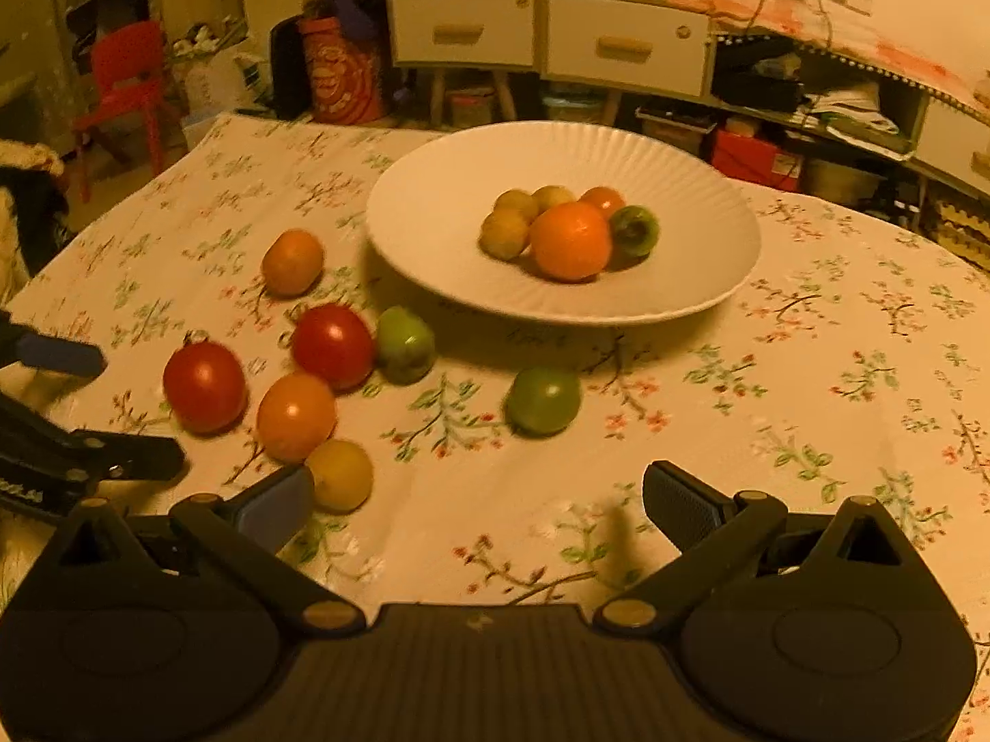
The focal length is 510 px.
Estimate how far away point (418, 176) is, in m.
0.29
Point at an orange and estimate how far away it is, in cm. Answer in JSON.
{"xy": [571, 237], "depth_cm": 23.5}
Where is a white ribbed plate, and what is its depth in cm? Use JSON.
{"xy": [427, 209], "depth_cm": 27.7}
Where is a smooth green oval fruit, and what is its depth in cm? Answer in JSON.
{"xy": [636, 231], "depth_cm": 24.0}
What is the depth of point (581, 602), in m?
0.15
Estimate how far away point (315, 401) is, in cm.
18.6
